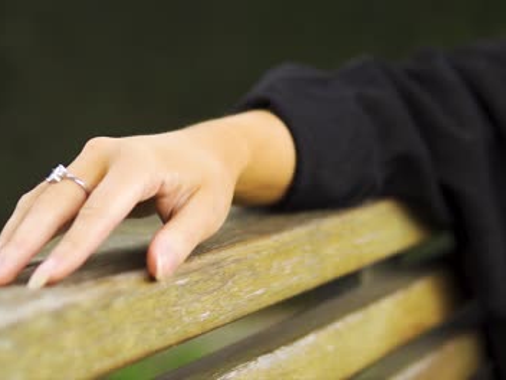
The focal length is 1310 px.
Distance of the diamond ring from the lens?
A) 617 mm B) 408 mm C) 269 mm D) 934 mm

A

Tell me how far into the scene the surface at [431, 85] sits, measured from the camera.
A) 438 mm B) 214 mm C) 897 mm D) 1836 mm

C

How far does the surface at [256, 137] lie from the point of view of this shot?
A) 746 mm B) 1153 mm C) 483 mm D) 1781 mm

A

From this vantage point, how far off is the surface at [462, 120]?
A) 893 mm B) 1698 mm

A

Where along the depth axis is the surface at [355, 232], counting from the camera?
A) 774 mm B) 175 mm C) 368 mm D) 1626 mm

A

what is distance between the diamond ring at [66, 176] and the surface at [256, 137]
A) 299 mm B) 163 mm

B

